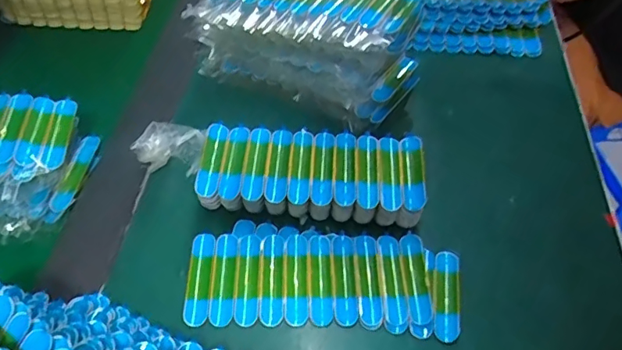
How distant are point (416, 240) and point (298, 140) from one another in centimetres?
11.0

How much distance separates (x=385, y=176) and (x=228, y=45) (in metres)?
0.179

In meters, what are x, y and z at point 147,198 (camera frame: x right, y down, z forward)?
(-0.120, 0.017, 0.369)

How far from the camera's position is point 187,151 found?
381 millimetres

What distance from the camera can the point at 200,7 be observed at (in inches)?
16.19

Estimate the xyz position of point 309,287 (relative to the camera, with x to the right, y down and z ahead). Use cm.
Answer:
(-0.1, 7.3, 32.5)

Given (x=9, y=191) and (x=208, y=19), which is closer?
(x=9, y=191)

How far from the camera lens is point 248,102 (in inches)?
17.31

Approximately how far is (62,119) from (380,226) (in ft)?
0.801

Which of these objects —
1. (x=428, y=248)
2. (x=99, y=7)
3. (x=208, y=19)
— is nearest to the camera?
(x=428, y=248)

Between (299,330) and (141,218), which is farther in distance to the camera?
(141,218)

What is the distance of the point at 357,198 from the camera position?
1.117 ft

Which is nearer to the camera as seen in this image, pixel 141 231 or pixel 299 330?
pixel 299 330

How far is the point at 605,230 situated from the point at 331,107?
8.75 inches

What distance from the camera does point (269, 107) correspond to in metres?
0.431

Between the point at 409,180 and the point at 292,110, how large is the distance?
0.125 meters

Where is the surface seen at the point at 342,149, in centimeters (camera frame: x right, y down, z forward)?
(2.3, -1.8, 36.4)

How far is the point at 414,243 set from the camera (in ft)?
1.135

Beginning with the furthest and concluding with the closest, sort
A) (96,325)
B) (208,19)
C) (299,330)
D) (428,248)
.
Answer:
(208,19) → (428,248) → (299,330) → (96,325)

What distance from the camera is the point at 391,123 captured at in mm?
438

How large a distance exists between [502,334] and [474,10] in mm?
315

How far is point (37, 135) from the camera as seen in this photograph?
357 mm

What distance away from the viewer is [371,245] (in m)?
0.343
